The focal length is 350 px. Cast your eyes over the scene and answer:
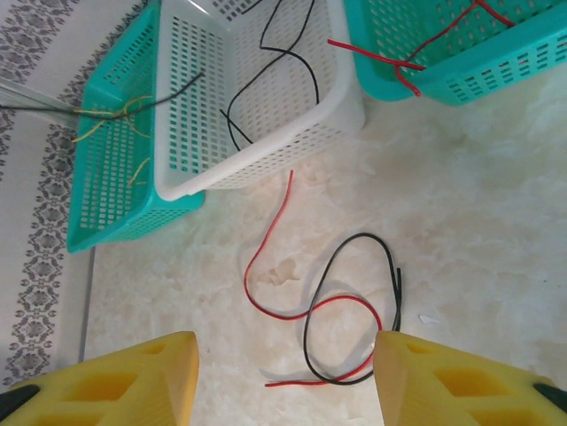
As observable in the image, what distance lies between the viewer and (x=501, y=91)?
0.282m

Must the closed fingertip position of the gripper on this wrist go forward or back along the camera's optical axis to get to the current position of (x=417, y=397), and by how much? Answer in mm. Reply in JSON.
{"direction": "back", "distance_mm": 27}

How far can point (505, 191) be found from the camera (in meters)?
0.267

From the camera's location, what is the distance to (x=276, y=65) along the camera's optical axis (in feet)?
1.508

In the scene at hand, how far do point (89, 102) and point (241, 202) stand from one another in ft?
1.350

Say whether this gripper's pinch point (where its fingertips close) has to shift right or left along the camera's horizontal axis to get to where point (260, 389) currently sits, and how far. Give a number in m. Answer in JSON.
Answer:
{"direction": "left", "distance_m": 0.026}

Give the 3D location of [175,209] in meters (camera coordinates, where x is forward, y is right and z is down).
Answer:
(0.482, -0.149, -0.009)

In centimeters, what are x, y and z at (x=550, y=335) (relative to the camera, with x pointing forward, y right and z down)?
(23.3, 18.0, 8.0)

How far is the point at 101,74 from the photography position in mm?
644

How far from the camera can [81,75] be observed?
73.0cm

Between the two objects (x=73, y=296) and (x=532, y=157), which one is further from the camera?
(x=73, y=296)

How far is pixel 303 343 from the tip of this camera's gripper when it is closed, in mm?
274

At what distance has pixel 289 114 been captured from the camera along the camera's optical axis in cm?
42.6

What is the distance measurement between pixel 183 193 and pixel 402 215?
0.221 meters

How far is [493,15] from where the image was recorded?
0.914ft

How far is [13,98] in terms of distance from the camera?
29.08 inches

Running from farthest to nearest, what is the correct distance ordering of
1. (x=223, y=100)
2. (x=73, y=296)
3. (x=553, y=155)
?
(x=73, y=296), (x=223, y=100), (x=553, y=155)

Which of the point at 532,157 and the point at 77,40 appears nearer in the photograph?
the point at 532,157

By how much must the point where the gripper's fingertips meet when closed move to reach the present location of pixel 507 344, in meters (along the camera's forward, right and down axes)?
(0.154, 0.159, 0.056)

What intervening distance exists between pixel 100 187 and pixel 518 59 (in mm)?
616

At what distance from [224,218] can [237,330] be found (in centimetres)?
14.9

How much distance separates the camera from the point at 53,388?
6.3 cm

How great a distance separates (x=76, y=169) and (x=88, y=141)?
0.059 metres

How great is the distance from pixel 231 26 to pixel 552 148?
46.8cm

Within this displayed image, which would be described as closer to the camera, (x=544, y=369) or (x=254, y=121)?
(x=544, y=369)

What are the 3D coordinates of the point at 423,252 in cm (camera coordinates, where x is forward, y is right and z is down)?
(29.8, 12.0, 3.1)

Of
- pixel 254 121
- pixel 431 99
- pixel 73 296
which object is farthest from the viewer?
pixel 73 296
